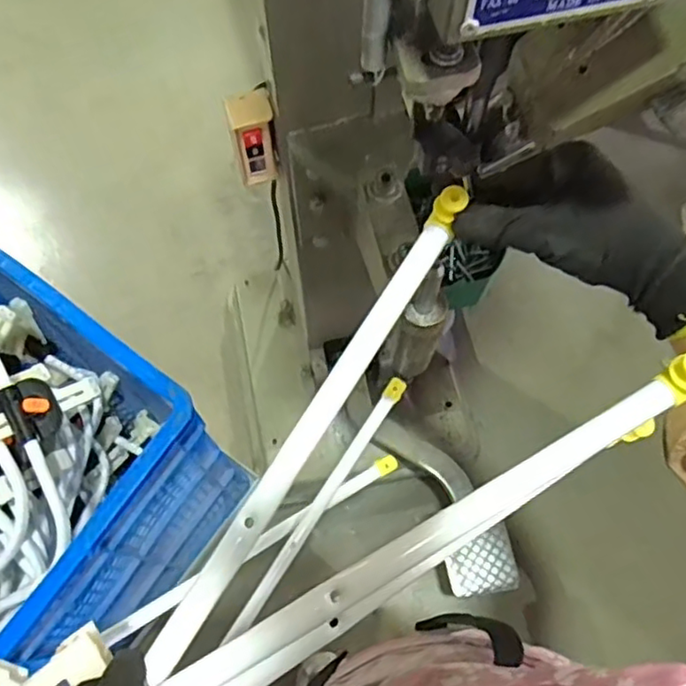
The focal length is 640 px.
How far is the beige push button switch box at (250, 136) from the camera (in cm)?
72.8
